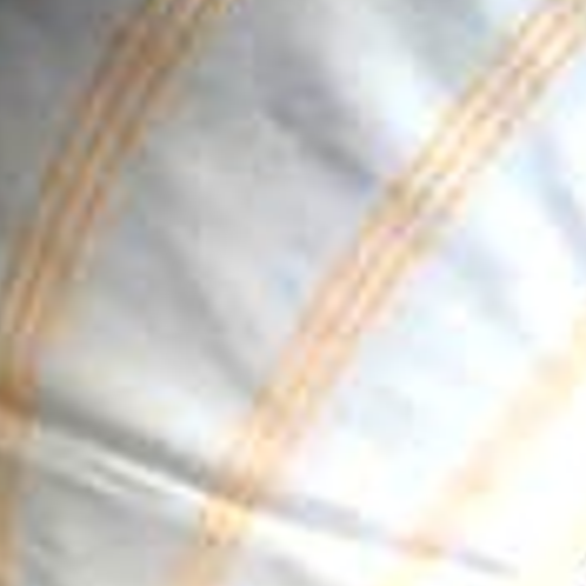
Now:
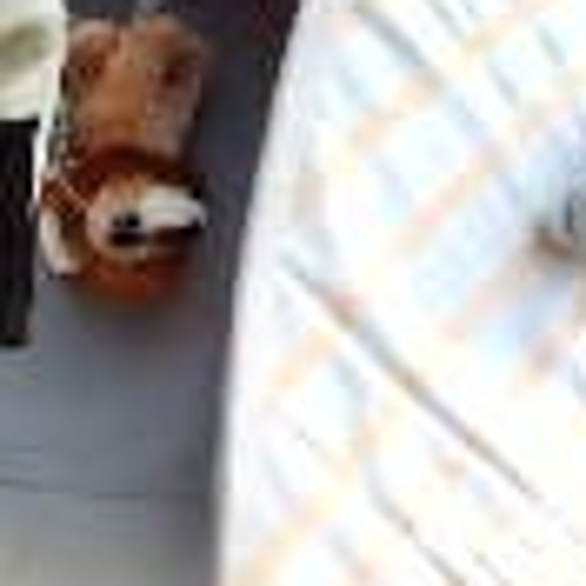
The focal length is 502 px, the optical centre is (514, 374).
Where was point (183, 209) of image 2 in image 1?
out of view
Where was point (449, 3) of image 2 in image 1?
out of view
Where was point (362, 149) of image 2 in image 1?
out of view
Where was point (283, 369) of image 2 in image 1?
out of view
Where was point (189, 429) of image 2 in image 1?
out of view
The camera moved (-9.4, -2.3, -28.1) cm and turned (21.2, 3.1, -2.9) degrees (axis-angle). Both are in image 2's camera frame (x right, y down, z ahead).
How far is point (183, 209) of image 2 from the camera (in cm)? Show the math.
Same point in image 1: out of view, so can't triangulate
Depth by eye ≈ 19.7 cm
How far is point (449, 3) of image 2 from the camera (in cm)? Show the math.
Same point in image 1: out of view, so can't triangulate
Depth by eye ≈ 28.2 cm
